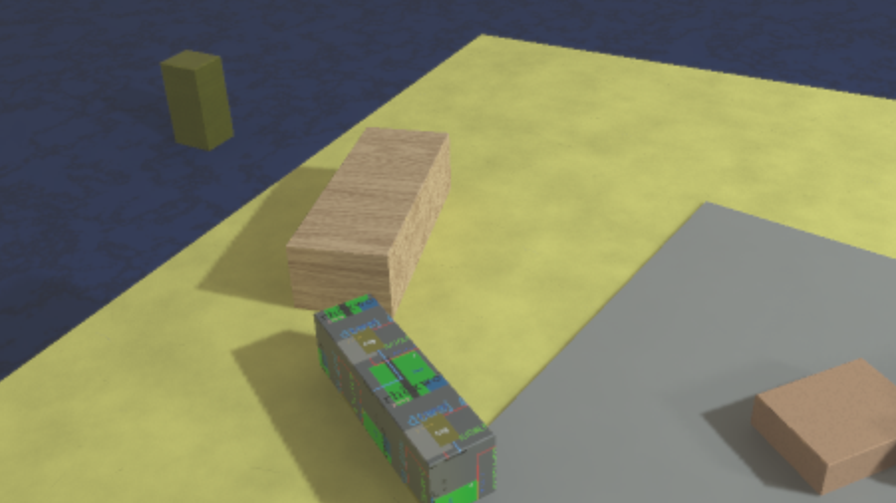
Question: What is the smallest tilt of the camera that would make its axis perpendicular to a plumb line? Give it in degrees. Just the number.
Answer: 34

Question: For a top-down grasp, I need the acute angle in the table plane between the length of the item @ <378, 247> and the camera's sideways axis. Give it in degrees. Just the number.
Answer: 77

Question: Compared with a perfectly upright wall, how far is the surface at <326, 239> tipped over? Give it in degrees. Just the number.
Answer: 88

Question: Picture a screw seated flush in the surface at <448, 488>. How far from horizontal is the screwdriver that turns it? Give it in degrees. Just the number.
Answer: 0

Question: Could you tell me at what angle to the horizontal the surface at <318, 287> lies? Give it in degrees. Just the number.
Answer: 90

